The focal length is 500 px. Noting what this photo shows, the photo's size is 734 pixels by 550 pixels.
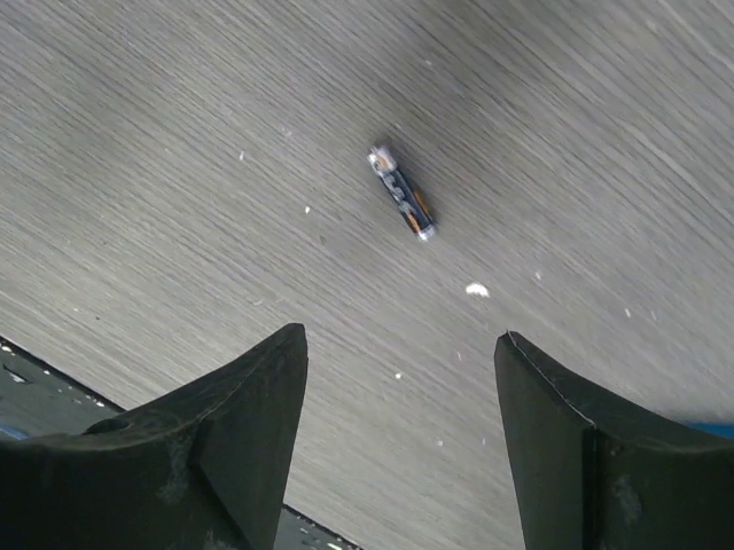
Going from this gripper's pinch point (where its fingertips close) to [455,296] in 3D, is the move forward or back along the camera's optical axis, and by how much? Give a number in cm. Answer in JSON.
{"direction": "forward", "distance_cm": 7.5}

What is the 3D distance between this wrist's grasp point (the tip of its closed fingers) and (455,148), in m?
0.085

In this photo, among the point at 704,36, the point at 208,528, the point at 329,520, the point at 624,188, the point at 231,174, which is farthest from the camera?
the point at 329,520

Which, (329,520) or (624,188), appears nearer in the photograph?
(624,188)

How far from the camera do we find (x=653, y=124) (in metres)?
0.176

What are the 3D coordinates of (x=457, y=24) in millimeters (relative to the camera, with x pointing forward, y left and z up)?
(174, -32, 89)

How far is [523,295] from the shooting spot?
0.714 ft

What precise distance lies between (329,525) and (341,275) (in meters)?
0.180

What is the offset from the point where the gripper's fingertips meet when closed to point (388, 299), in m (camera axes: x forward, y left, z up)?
(0.082, 0.000, 0.006)

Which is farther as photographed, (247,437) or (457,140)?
(457,140)

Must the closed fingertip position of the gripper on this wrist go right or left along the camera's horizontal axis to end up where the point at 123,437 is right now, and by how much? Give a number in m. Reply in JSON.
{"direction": "left", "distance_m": 0.040}

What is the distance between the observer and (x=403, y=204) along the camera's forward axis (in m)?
0.201

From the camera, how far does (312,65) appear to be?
190mm

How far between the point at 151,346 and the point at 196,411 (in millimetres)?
209

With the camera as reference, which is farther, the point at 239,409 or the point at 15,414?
the point at 15,414

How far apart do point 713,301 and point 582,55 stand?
121mm

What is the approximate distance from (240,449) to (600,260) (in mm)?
171

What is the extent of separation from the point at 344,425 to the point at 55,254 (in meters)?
0.168

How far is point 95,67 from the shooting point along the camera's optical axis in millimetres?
206

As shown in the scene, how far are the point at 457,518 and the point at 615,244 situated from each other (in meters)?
0.191

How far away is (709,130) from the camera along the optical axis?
0.173m

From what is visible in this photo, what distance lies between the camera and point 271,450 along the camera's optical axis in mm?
107

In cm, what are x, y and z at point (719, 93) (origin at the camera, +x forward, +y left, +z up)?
(16.7, -12.7, 6.6)

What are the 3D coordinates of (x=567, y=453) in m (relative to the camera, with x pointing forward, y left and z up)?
(0.074, -0.031, -0.028)

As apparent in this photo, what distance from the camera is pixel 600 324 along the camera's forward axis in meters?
0.217

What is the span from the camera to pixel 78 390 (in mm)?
296

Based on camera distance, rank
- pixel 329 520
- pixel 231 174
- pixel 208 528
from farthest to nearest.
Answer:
1. pixel 329 520
2. pixel 231 174
3. pixel 208 528
